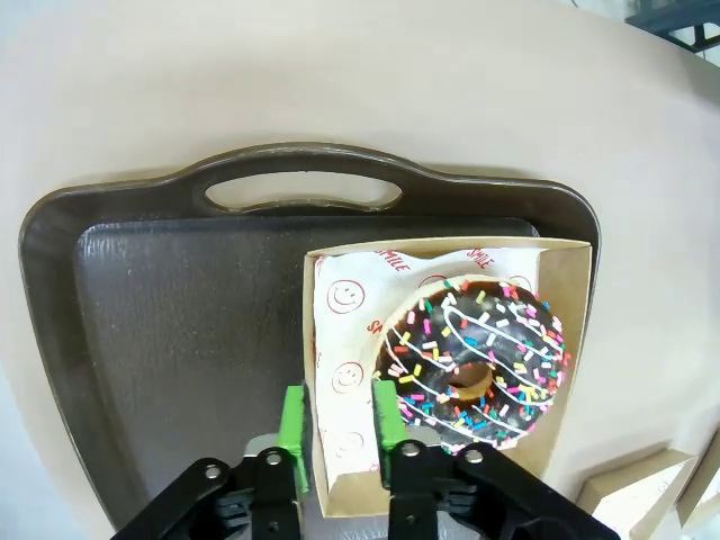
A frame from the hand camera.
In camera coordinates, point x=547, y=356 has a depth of 16.8 cm.
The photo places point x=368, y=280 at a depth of 18.0 cm.
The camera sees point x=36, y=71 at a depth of 14.6 cm.
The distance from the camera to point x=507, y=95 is 17.9 cm.
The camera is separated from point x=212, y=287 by 18.9 cm.
